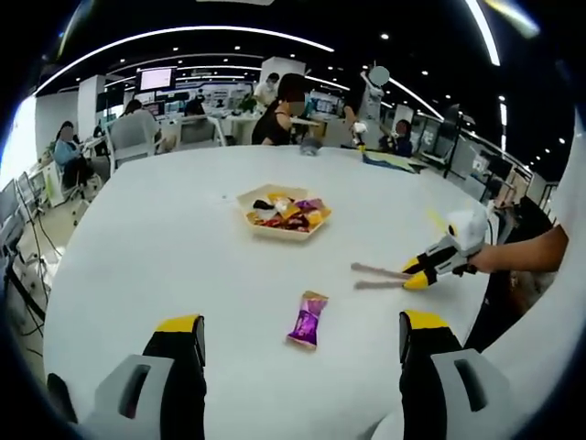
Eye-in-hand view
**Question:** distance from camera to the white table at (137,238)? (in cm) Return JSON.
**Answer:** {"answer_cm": 30.5}

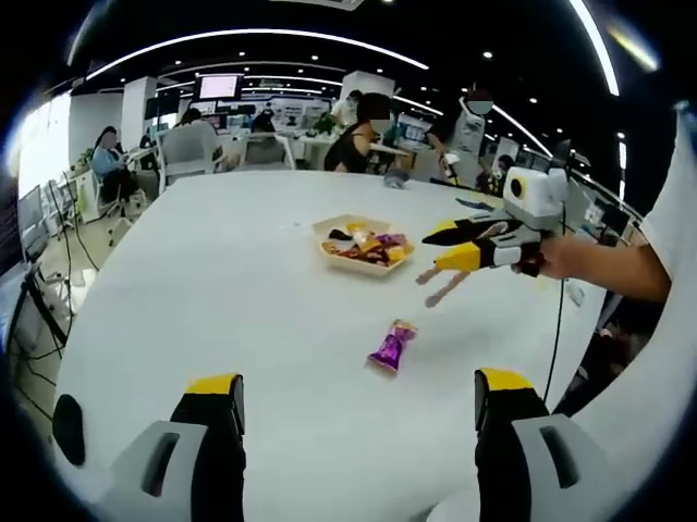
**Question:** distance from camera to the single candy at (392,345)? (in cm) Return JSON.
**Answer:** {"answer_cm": 27.5}

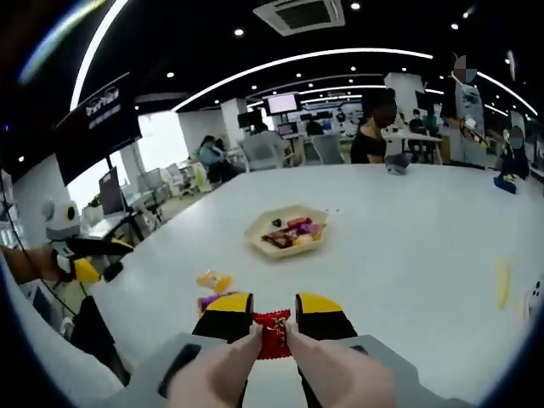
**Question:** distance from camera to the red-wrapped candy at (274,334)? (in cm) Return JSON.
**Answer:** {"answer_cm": 10.1}

